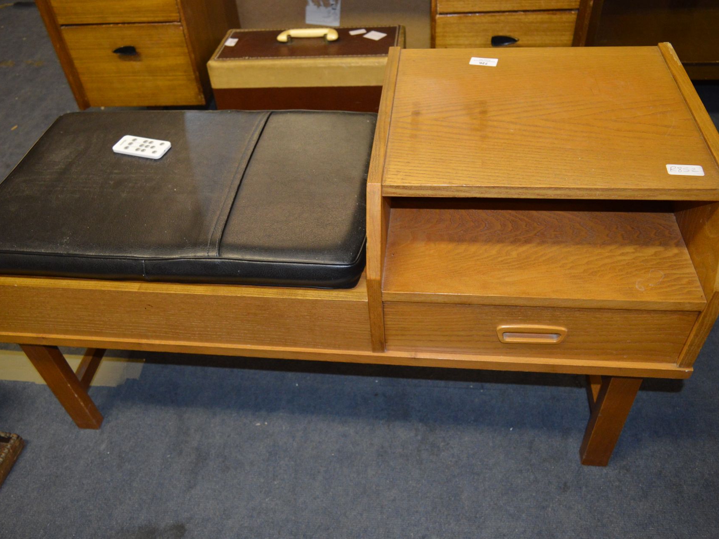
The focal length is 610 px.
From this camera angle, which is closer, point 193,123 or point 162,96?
point 193,123

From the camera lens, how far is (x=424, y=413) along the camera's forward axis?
1.40m

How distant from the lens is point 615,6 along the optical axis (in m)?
2.22

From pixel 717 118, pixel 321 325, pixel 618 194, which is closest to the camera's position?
pixel 618 194

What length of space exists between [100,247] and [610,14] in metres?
1.99

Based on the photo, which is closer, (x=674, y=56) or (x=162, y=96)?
(x=674, y=56)

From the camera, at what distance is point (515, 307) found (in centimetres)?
97

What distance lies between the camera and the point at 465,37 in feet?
6.20

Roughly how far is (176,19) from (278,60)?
14.6 inches

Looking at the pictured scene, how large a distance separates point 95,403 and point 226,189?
710 mm

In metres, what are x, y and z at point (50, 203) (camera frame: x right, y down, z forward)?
(-0.58, -0.12, 1.13)

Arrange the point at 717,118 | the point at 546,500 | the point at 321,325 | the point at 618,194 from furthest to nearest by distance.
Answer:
the point at 717,118 > the point at 546,500 > the point at 321,325 > the point at 618,194

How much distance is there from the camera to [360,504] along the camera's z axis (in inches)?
49.4

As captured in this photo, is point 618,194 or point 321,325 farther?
point 321,325

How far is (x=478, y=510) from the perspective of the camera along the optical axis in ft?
4.04

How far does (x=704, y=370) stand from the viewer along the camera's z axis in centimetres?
145

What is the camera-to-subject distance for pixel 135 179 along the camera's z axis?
3.81ft

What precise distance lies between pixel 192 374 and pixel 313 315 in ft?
2.01

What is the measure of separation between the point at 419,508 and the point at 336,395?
331mm

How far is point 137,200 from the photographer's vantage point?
43.8 inches

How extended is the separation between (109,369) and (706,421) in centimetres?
141

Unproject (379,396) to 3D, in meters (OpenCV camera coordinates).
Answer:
(0.05, 0.30, 1.44)

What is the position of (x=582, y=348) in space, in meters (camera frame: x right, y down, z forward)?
(0.37, 0.13, 1.02)
